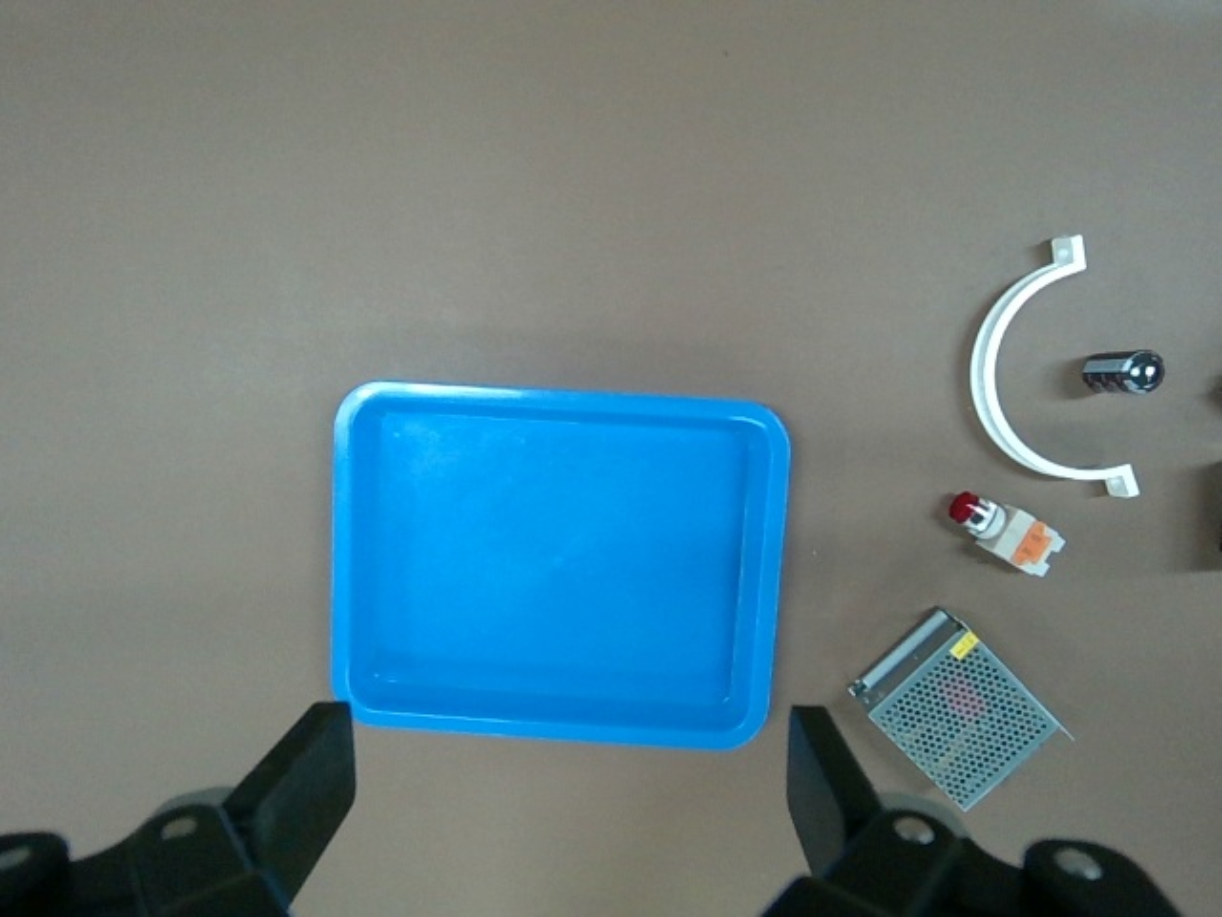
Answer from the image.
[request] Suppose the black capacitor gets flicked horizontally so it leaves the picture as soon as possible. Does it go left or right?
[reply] right
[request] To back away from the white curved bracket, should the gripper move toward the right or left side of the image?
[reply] left
